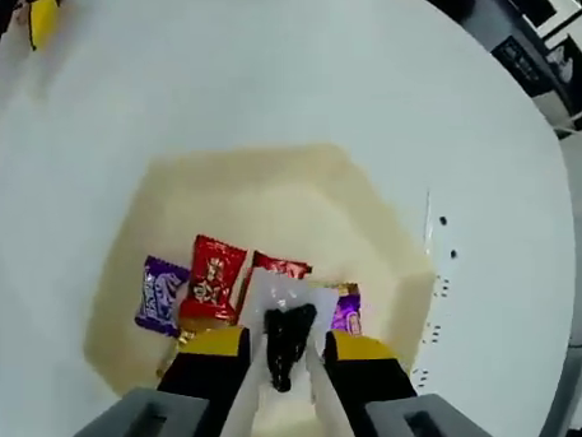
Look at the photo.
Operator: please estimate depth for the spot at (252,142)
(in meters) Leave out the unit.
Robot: 0.185
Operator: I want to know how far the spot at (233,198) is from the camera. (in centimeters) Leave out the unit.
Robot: 16.6
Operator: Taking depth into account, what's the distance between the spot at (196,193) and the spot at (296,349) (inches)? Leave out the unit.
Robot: 4.3
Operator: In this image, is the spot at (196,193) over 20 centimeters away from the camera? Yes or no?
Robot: No
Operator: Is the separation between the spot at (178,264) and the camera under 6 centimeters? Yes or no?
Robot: No
